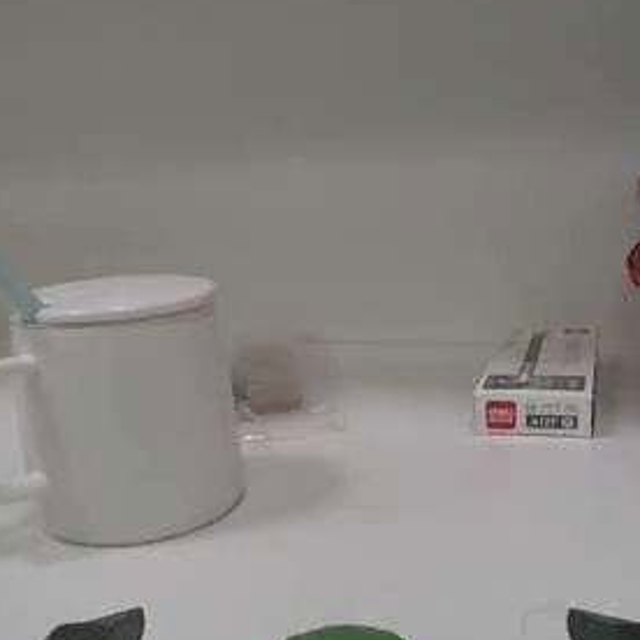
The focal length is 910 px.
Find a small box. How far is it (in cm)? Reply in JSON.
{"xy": [539, 383], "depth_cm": 46.2}
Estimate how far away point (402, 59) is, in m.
0.594
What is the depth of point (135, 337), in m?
0.346
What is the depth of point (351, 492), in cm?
40.7
